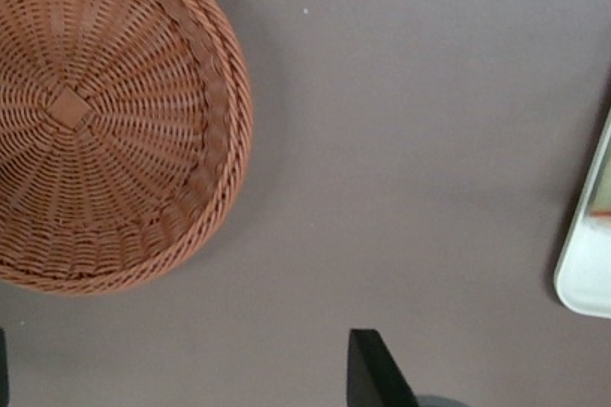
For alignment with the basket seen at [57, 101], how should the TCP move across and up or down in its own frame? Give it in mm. 121 mm left, 43 mm up
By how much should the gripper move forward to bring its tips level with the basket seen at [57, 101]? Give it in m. ~0.316 m
